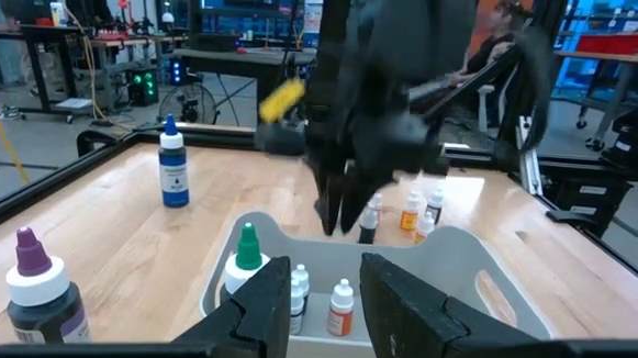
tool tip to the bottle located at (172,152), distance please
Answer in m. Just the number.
0.364
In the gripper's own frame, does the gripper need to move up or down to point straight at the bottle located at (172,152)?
down
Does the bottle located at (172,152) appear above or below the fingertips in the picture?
above
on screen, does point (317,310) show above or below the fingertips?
below
